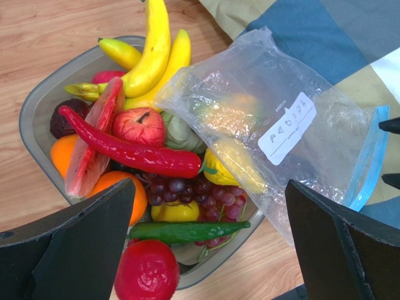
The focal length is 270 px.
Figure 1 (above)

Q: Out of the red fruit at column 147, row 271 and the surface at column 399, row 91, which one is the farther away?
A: surface at column 399, row 91
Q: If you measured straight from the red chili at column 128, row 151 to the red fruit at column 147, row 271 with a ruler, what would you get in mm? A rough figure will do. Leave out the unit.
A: 131
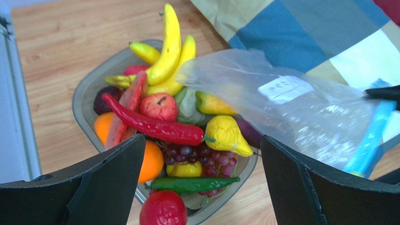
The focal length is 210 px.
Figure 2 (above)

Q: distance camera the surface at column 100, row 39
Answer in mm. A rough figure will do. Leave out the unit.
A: 526
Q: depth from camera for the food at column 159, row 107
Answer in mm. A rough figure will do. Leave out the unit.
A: 343
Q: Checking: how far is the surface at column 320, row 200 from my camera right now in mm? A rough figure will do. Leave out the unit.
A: 73
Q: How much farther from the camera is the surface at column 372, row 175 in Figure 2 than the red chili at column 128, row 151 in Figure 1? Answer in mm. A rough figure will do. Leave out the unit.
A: 199
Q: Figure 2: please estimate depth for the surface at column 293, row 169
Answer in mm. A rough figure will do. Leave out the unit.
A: 94
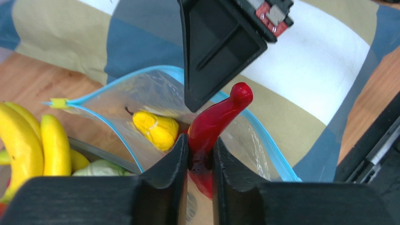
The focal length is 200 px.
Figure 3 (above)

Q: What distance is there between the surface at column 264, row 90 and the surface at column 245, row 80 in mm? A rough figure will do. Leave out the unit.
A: 30
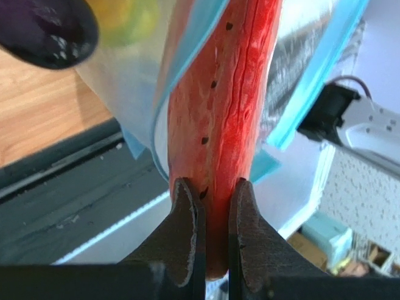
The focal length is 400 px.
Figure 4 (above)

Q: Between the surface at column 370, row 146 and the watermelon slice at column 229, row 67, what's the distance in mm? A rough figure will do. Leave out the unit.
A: 465
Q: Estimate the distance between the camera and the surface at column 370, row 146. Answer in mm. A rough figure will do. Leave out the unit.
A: 526
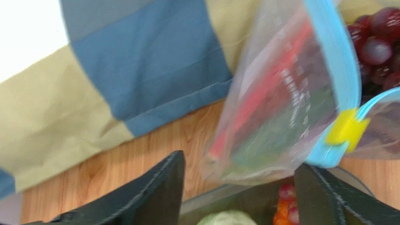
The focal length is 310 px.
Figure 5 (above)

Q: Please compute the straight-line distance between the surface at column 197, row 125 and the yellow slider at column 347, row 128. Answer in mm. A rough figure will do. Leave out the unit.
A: 355
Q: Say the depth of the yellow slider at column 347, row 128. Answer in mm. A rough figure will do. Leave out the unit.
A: 100
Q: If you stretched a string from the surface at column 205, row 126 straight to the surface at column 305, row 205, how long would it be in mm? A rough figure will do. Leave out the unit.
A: 328
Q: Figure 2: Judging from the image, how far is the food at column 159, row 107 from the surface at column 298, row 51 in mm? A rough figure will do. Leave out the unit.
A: 299
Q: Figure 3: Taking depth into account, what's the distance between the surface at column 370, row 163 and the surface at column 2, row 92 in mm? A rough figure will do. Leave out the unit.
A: 805
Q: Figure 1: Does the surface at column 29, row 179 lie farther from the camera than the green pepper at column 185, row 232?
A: Yep
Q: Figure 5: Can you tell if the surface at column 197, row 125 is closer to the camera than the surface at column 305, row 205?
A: Nope
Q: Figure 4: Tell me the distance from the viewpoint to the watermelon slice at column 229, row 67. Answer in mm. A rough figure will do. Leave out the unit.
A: 118
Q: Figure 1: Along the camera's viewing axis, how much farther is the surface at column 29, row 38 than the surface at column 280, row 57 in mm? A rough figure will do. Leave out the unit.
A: 103
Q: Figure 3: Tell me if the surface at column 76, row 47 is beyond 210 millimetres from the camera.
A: Yep
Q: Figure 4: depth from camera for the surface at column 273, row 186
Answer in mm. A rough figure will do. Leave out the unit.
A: 868
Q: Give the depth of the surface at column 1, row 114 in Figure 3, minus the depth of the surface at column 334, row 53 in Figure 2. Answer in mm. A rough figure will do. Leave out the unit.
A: -108
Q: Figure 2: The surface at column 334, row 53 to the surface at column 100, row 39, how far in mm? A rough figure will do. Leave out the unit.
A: 535
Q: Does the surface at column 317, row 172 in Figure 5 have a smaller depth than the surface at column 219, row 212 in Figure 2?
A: Yep
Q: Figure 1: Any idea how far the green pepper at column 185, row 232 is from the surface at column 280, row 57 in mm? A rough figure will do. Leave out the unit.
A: 282
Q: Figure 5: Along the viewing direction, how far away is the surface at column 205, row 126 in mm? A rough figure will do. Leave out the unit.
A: 444
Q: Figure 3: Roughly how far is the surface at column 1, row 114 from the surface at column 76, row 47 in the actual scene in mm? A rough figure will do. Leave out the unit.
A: 157
